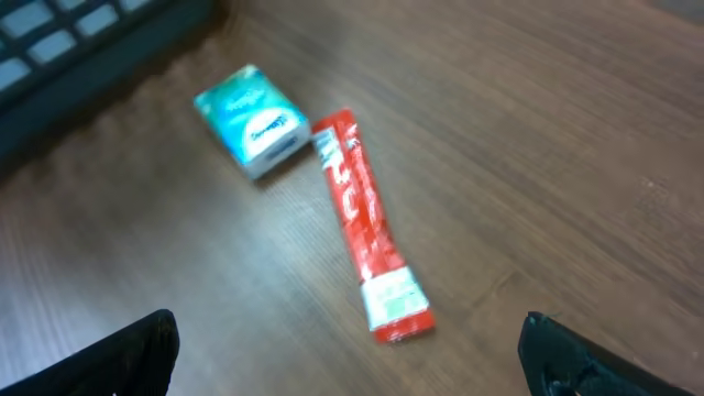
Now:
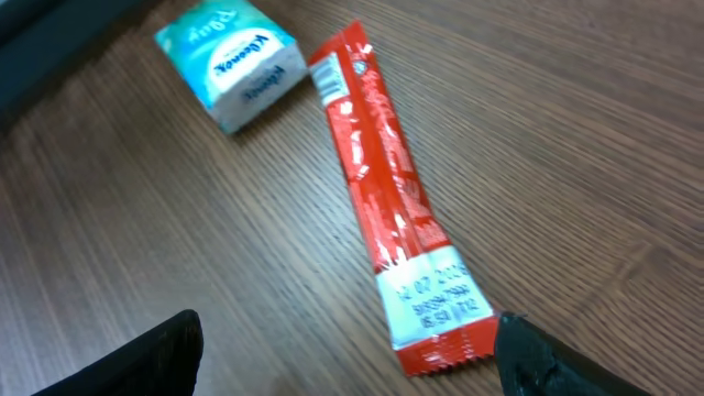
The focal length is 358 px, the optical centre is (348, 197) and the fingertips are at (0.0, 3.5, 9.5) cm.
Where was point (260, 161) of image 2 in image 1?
[276, 202]
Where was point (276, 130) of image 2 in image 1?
[287, 180]
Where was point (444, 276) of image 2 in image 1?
[402, 285]
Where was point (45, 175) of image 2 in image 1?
[91, 197]
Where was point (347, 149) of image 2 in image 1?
[342, 201]
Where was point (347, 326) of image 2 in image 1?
[339, 316]
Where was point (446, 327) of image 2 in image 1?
[402, 315]
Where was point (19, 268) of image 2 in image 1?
[82, 268]
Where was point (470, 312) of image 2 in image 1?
[416, 306]
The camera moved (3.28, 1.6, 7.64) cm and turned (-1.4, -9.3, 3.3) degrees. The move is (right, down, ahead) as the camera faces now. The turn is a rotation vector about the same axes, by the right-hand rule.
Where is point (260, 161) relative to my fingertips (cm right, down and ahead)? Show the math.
In image 1: (276, 202)
Lens distortion: small
Corrected for the turn = (276, 202) rotated by (1.4, 9.3, -3.3) degrees = (335, 196)
Disparity in x = 335 − 260 = 75 px
Pixels from centre = 335 − 348 = -13 px
Depth = (focal length × move right − pixels from centre × move ahead) / disparity = (358 × 3.28 − (-13) × 7.64) / 75 = (1174.24 − (-99.32)) / 75 = 1273.56 / 75 = 17.0 cm
Right of the camera = (x − centre x) × depth / focal length = (260 − 348) × 17.0 / 358 = -4.2 cm
Down from the camera = (y − centre y) × depth / focal length = (161 − 197) × 17.0 / 358 = -1.7 cm
Offset = (right, down, depth) − fingertips = (-4.2, -1.7, 17.0) − (0.0, 3.5, 9.5) = (-4.2, -5.2, 7.5) cm
Between the fingers? no
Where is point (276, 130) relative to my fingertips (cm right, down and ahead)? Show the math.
In image 1: (287, 180)
Lens distortion: small
Corrected for the turn = (287, 180) rotated by (1.4, 9.3, -3.3) degrees = (345, 173)
Disparity in x = 345 − 276 = 69 px
Pixels from centre = 345 − 348 = -3 px
Depth = (focal length × move right − pixels from centre × move ahead) / disparity = (358 × 3.28 − (-3) × 7.64) / 69 = (1174.24 − (-22.92)) / 69 = 1197.16 / 69 = 17.4 cm
Right of the camera = (x − centre x) × depth / focal length = (276 − 348) × 17.4 / 358 = -3.5 cm
Down from the camera = (y − centre y) × depth / focal length = (130 − 197) × 17.4 / 358 = -3.3 cm
Offset = (right, down, depth) − fingertips = (-3.5, -3.3, 17.4) − (0.0, 3.5, 9.5) = (-3.5, -6.8, 7.9) cm
Between the fingers? no
